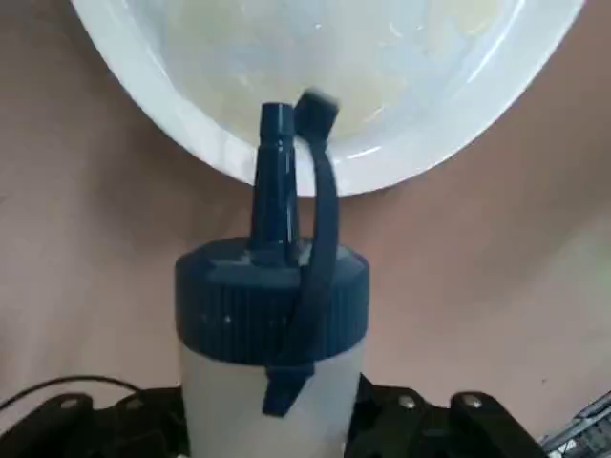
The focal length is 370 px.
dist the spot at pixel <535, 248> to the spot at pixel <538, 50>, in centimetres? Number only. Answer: 17.7
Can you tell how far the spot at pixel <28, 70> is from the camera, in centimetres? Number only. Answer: 12.2
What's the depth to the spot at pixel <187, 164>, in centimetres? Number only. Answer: 15.9
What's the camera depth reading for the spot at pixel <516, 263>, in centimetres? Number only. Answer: 29.1
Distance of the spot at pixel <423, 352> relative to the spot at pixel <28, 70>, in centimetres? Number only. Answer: 33.3
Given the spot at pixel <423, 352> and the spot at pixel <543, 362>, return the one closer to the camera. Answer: spot at pixel <423, 352>
